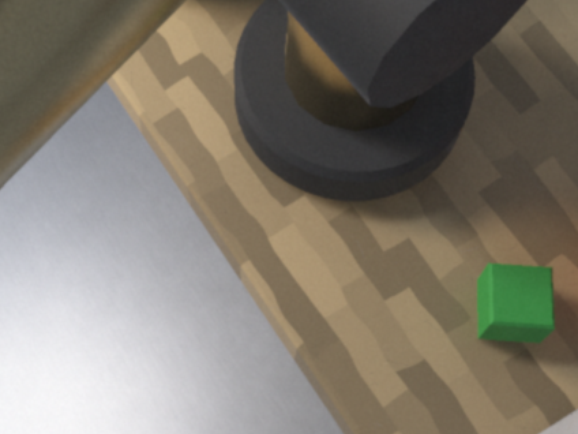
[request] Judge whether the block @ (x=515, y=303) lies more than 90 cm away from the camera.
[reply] no
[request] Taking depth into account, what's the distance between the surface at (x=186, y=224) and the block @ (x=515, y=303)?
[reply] 101.4 cm
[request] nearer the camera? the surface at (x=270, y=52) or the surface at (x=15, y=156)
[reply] The surface at (x=15, y=156), it seems.
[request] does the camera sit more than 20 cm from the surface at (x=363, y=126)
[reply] yes
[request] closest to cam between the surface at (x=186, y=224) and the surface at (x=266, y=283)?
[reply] That would be the surface at (x=266, y=283).
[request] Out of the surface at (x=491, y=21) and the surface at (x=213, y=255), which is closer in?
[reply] Pretty sure it's the surface at (x=491, y=21).
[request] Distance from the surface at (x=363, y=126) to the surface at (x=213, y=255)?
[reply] Roughly 96.3 cm in a straight line.
